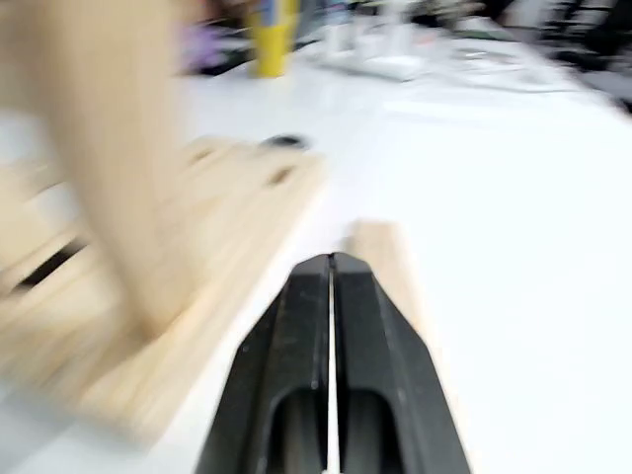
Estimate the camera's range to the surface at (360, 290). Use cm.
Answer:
7.2 centimeters
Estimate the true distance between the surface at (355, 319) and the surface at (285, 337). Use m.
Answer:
0.015 meters
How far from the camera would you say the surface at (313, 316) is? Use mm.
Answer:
66 millimeters
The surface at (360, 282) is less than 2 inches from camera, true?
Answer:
No
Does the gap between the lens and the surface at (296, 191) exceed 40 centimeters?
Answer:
No
